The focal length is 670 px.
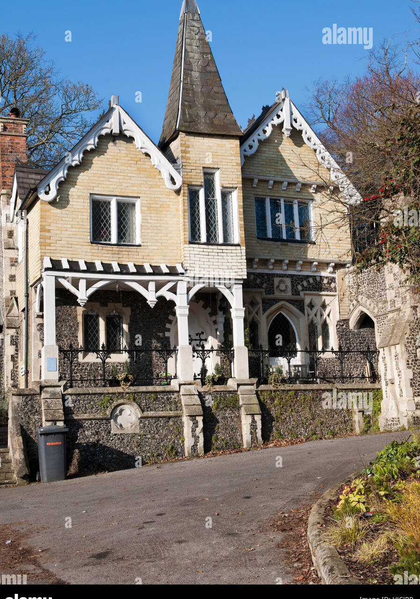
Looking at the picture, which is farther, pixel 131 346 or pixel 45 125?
pixel 45 125

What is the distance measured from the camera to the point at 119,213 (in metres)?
18.5

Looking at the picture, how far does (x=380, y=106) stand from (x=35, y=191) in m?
9.40

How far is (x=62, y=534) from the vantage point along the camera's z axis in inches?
354

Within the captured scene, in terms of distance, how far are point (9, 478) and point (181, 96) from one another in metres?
11.4

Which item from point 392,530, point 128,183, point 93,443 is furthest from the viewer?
point 128,183

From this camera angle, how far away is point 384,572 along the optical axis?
5.94 m

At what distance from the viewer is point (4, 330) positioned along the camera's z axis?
21128mm

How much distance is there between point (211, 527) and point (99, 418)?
7619 mm

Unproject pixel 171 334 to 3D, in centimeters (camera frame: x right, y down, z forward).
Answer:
(-112, 100, 1932)

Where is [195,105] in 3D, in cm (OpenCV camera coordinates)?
(-40, -558, 1925)

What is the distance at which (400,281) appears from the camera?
18.9m

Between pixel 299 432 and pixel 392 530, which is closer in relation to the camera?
pixel 392 530

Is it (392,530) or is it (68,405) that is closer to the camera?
(392,530)

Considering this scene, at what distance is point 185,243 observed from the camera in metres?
18.3

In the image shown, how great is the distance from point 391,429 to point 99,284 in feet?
29.1

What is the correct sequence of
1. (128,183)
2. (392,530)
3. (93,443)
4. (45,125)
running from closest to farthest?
(392,530), (93,443), (128,183), (45,125)

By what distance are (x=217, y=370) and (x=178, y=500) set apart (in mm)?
8626

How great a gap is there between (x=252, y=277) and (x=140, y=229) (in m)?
4.05

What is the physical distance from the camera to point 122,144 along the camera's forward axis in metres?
18.7

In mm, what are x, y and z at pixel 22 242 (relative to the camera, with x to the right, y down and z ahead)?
(-5635, -1714, 20044)

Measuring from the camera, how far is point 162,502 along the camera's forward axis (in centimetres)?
1063
